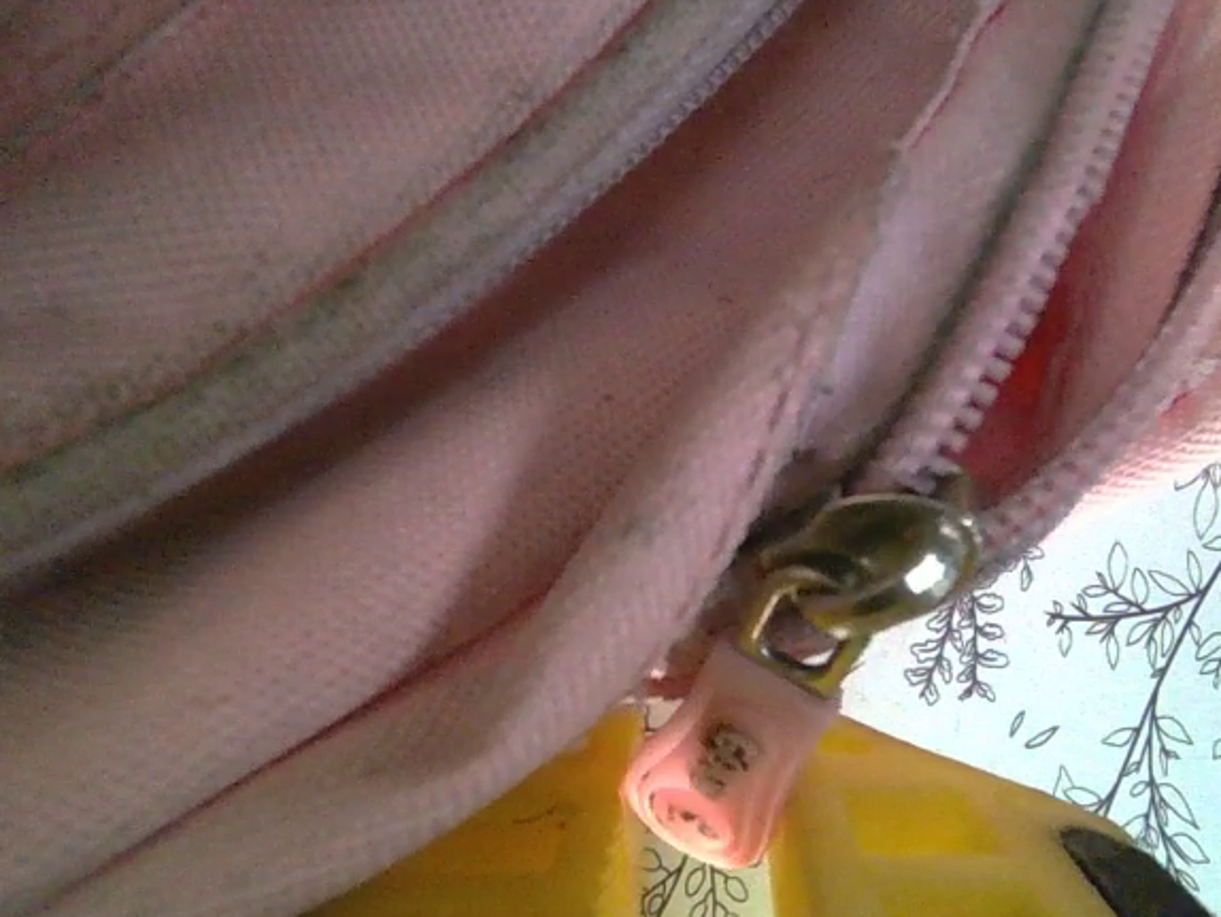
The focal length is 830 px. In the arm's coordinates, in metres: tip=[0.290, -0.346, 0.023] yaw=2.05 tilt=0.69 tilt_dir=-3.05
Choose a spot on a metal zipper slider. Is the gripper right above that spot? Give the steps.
Metal zipper slider: at (877, 560)
Going straight down, the gripper lands at: (703, 747)
Gap right in the picture ≈ 0.007 m
Gap up in the picture ≈ 0.020 m
Picture right, in the arm's axes = (cos(yaw), sin(yaw)) = (cos(2.05), sin(2.05)) = (-0.461, 0.887)
Picture up, in the arm's axes = (-sin(yaw), cos(yaw)) = (-0.887, -0.461)
Move = gap right × picture right + gap up × picture up = 0.007 × (-0.461, 0.887) + 0.020 × (-0.887, -0.461) = (-0.021, -0.003) m
Target = tip + move = (0.290, -0.346) + (-0.021, -0.003) = (0.269, -0.349) m
Distance to move = √((-0.021)² + (-0.003)²) = 0.021 m
Lined up (within 0.02 m)? 0.021 ≥ 0.02, so no
